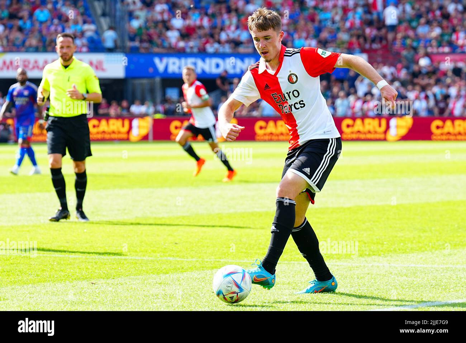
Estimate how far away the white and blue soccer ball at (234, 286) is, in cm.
518.4
